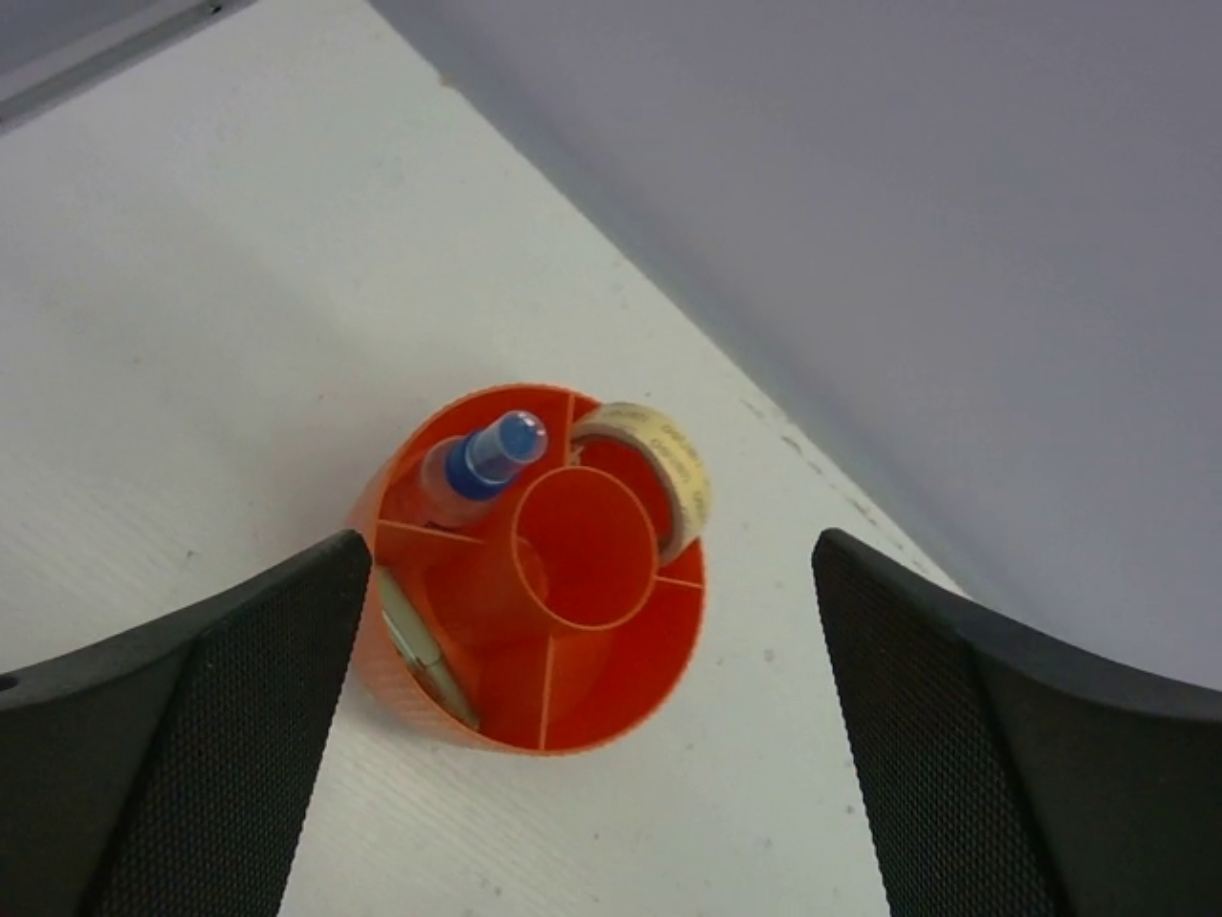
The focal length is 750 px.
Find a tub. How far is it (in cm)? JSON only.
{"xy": [543, 746], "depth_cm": 27.0}
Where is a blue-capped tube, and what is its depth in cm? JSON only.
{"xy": [482, 459], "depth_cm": 23.9}
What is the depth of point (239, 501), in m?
0.33
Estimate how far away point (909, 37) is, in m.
0.35
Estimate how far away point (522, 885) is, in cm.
34.4
